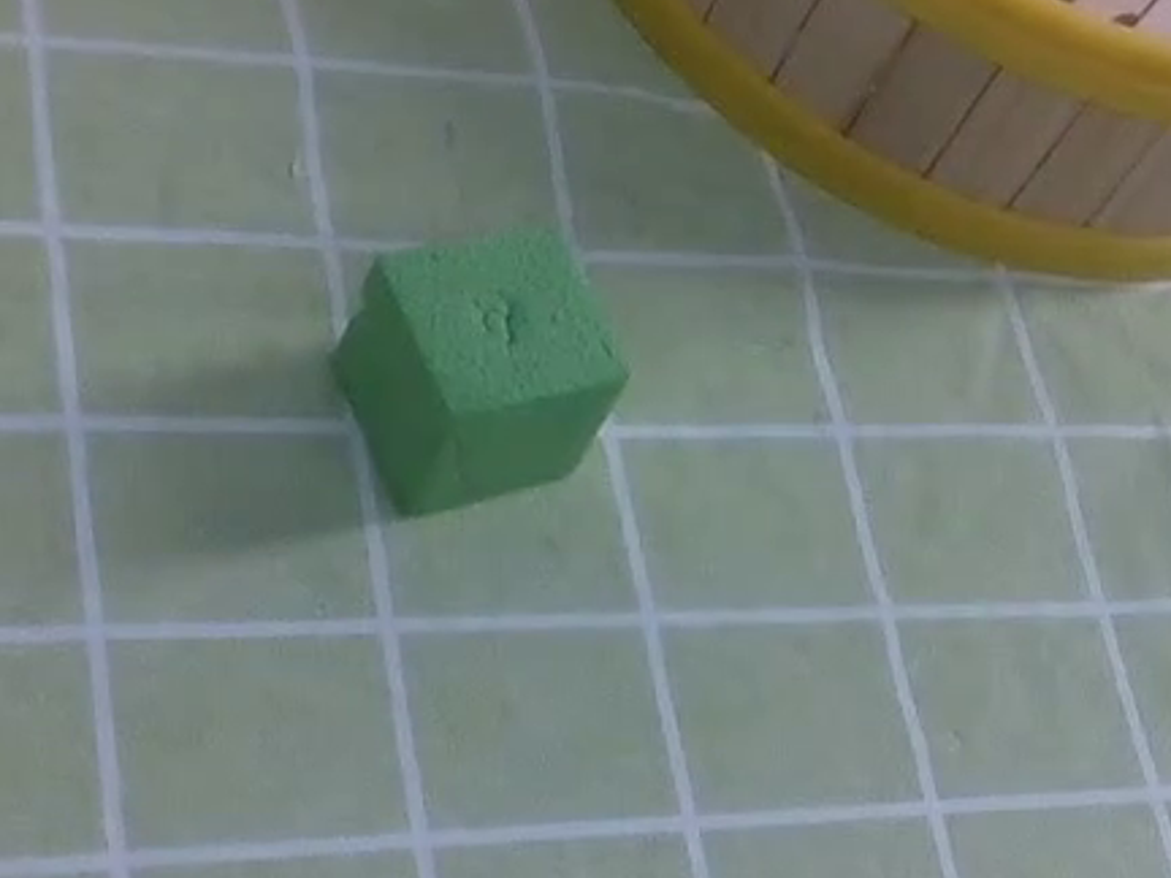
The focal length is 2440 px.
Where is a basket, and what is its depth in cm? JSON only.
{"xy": [1077, 20], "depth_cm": 45.7}
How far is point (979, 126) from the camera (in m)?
0.475
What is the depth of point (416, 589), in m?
0.422
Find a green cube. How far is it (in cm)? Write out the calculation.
Position in the image: (475, 350)
Endpoints: (348, 401), (610, 331)
Size in pixels = √((610 − 348)² + (401 − 331)²) = 271 px
Physical size ≈ 4.7 cm
Depth = focal length × physical size ÷ size in pixels = 2440 × 4.7 ÷ 271 = 42.3 cm
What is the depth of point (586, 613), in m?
0.433
